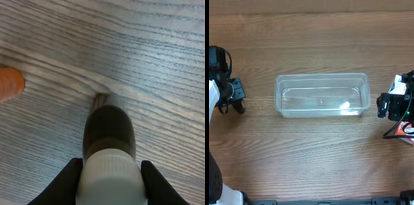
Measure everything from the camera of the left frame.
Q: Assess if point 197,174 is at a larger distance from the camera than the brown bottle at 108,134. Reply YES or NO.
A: YES
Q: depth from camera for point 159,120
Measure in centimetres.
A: approximately 18.0 cm
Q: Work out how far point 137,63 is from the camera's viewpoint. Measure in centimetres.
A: approximately 16.9 cm
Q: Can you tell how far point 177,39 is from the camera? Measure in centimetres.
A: approximately 16.3 cm
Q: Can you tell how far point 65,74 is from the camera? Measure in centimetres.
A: approximately 17.4 cm
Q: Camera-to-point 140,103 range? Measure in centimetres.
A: approximately 17.7 cm
